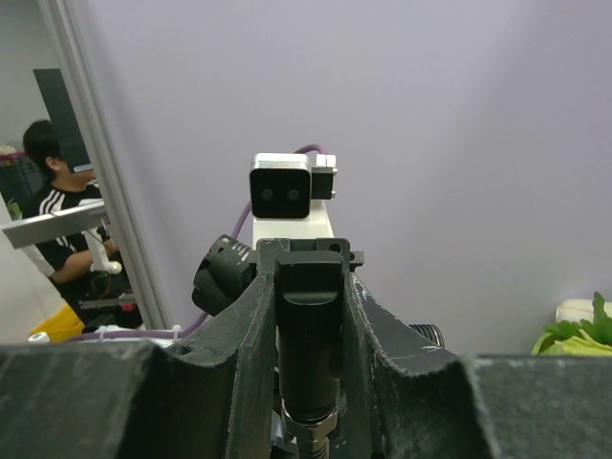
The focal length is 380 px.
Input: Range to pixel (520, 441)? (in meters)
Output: roughly 0.029 metres
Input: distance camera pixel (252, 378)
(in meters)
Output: roughly 0.075 metres
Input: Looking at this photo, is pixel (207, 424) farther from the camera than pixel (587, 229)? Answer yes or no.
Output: no
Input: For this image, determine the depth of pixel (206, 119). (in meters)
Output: roughly 0.610 metres
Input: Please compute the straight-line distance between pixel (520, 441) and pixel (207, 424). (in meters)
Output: roughly 0.042 metres
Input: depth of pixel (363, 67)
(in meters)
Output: roughly 0.568 metres
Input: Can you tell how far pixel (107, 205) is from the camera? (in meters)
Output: roughly 0.644 metres
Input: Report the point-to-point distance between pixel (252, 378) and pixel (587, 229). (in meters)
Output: roughly 0.723 metres
